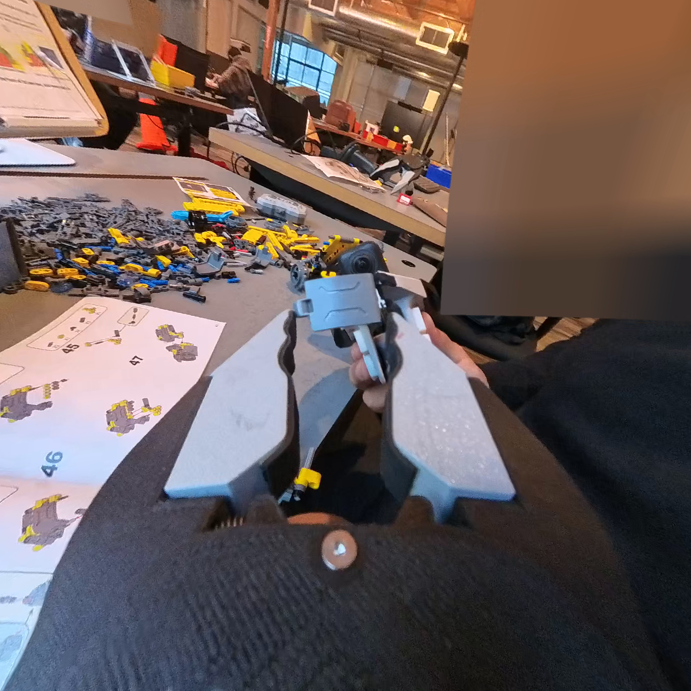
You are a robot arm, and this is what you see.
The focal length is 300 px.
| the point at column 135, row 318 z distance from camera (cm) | 27.6 |
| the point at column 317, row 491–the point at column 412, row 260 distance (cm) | 62.5 |
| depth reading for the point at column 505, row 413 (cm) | 8.1 |
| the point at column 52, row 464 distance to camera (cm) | 16.2 |
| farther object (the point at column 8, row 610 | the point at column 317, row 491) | point at column 317, row 491 |
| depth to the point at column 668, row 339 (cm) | 17.9 |
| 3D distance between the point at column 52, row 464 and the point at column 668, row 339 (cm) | 36.0 |
